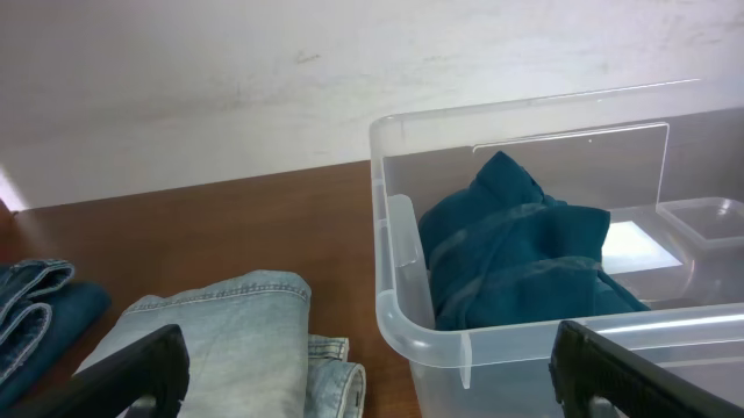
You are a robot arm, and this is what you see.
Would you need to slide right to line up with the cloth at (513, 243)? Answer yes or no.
yes
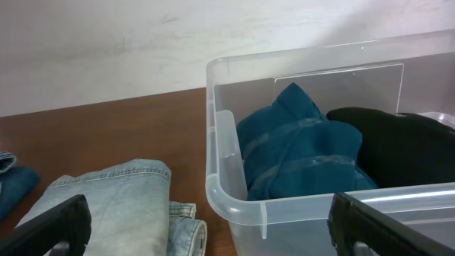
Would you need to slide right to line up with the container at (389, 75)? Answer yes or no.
yes
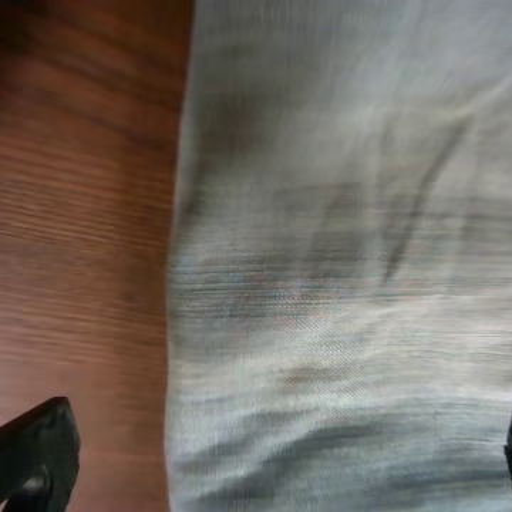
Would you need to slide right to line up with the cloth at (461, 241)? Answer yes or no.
yes
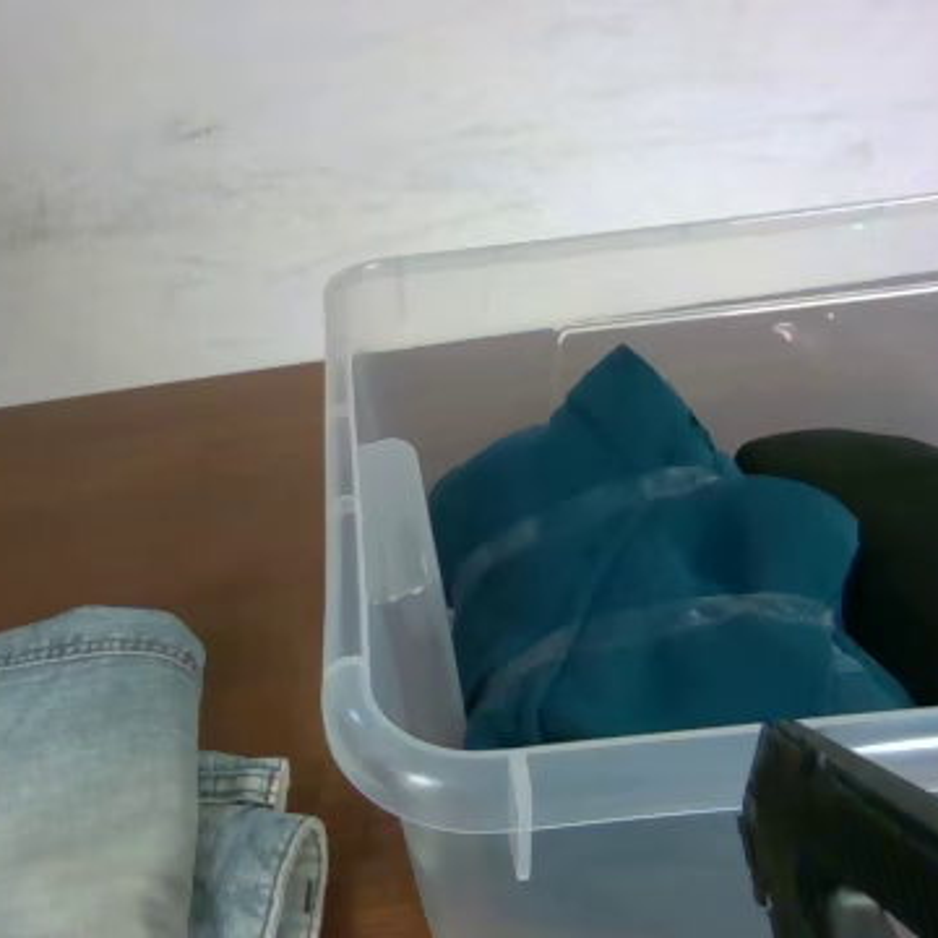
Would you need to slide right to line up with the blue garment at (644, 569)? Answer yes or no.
yes
